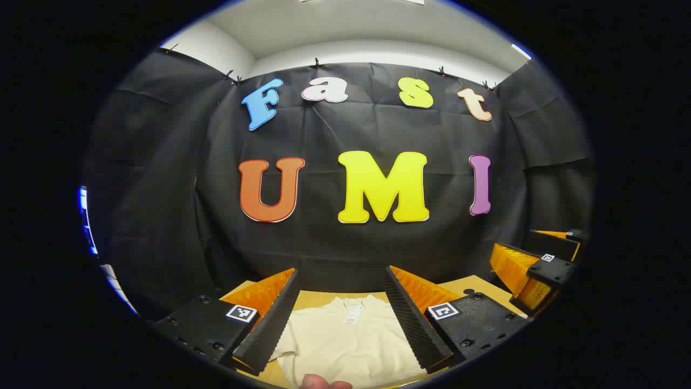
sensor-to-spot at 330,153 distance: 641 mm
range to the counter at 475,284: 486 mm
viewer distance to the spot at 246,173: 652 mm
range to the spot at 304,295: 540 mm
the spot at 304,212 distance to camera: 626 mm
